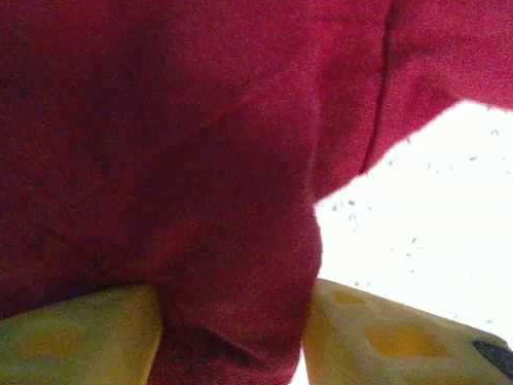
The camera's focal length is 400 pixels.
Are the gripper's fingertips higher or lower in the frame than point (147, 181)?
The gripper's fingertips are lower in the frame.
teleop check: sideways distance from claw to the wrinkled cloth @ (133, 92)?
It comes to 1.8 centimetres to the left.
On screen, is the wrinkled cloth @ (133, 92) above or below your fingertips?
The wrinkled cloth @ (133, 92) appears above the fingertips in the image.
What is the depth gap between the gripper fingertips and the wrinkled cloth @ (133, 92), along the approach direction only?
It's 0.8 centimetres.
